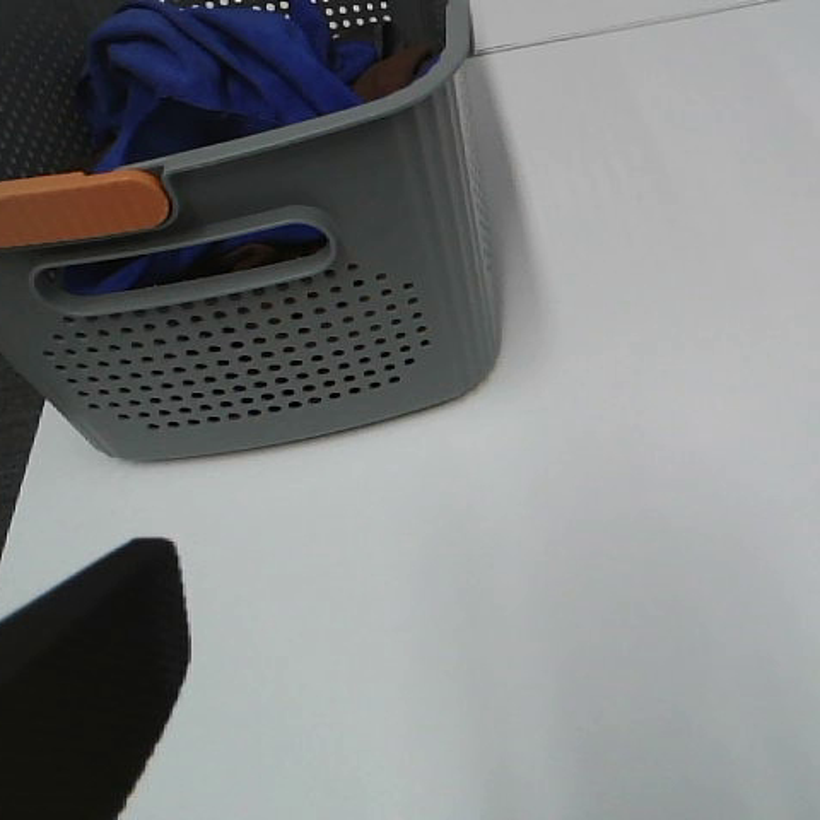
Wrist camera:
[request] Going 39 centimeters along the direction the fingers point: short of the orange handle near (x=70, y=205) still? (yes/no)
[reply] No.
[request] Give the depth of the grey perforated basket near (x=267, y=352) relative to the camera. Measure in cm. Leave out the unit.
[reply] 39.7
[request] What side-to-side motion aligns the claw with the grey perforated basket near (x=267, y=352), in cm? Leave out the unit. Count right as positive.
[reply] -11.4
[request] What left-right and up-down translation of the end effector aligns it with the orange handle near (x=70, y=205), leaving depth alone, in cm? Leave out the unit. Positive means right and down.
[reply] (-15.7, -2.0)
